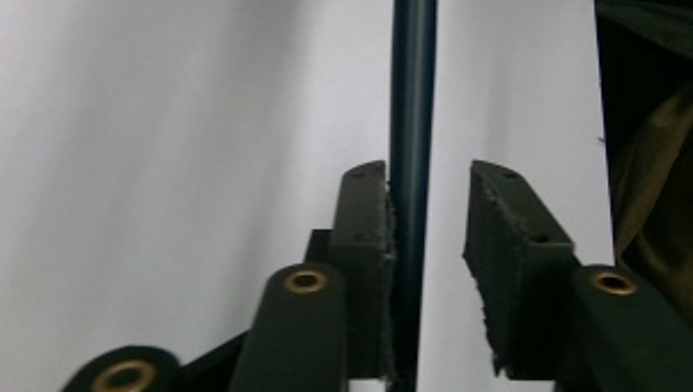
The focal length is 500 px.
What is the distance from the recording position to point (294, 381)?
55 millimetres

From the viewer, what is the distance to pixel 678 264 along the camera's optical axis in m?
0.250

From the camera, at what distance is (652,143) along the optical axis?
26.9 cm

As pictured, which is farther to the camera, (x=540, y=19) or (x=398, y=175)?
(x=540, y=19)

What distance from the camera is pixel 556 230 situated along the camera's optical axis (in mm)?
77

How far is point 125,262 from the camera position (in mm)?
169

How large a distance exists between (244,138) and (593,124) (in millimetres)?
136

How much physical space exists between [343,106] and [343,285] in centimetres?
12.8

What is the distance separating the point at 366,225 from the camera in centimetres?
8.0

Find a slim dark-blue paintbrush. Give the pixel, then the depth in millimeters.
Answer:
(411, 69), 85 millimeters

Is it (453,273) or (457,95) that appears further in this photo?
(457,95)

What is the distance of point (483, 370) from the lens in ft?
0.530

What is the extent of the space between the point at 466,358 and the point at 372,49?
0.122m

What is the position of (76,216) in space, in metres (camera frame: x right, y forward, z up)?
(-0.090, 0.174, -0.007)

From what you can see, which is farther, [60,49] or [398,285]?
[60,49]

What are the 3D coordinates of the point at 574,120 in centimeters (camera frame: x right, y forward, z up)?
(9.1, 19.2, 3.0)

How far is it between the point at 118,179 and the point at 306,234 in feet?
0.222

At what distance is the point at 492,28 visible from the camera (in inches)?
8.05
